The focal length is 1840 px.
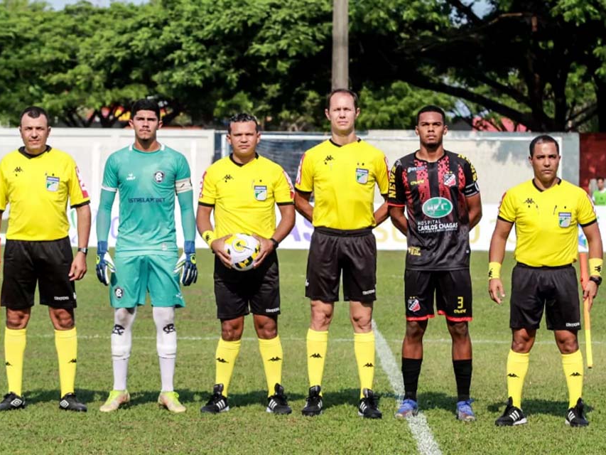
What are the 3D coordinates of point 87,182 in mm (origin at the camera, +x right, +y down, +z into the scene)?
(-6938, -1454, 59395)

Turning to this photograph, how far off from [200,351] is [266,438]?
6.78 meters

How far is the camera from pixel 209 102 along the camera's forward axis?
73493 millimetres

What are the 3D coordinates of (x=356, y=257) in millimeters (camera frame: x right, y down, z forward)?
(391, 221, 13527)

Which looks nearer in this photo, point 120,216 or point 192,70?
point 120,216

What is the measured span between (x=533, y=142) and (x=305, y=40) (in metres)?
39.2

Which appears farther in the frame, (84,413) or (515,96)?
(515,96)

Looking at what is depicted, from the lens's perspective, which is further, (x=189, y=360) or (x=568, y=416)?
(x=189, y=360)

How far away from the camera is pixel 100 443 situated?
1199 centimetres

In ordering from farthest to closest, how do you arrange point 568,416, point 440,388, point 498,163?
point 498,163 → point 440,388 → point 568,416

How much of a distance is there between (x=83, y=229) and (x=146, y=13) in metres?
52.1

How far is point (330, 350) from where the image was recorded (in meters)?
19.2

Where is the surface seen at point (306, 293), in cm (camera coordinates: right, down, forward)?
(3, 49, 1385)

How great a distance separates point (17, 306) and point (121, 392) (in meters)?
1.02

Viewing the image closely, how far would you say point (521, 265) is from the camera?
43.2 feet

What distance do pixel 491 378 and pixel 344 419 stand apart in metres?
3.47

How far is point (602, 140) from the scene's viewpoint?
60.8 meters

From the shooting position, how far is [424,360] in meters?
18.2

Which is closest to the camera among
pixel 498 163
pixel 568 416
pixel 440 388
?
pixel 568 416

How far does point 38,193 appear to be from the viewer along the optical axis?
1360 centimetres

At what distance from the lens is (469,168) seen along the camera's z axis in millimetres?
13383

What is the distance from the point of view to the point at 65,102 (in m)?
77.4

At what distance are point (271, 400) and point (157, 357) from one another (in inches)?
183
